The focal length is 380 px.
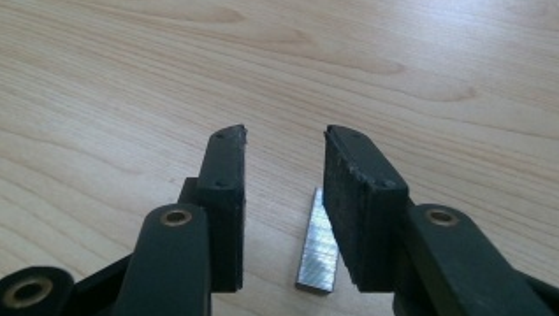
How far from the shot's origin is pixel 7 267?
0.14 m

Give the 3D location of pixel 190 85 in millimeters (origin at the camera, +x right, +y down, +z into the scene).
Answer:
(-41, -34, 174)

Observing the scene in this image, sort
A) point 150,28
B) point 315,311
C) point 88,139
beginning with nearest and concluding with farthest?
1. point 315,311
2. point 88,139
3. point 150,28

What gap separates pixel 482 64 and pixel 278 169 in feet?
0.36

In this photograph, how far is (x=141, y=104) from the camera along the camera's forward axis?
168mm

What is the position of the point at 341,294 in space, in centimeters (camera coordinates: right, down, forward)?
(2.2, 4.8, 13.9)

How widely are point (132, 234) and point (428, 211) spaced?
11.1 cm

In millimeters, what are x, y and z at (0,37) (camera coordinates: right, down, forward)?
(-142, -61, 181)

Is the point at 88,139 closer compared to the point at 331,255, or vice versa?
the point at 331,255

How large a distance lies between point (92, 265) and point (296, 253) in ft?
0.25

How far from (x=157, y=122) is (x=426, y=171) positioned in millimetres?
116

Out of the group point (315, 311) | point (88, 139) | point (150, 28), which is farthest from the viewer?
point (150, 28)

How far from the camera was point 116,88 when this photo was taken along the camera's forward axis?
17.1cm

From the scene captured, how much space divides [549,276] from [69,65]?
8.59 inches

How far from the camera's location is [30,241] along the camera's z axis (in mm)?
141

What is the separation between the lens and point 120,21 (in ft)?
0.62

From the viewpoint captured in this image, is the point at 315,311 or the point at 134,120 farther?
the point at 134,120

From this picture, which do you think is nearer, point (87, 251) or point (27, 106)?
point (87, 251)

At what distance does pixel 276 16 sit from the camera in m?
0.19

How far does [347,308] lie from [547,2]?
0.618ft

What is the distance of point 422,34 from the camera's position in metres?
0.19

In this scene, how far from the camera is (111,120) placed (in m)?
0.16

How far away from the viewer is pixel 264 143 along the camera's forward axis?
163 millimetres
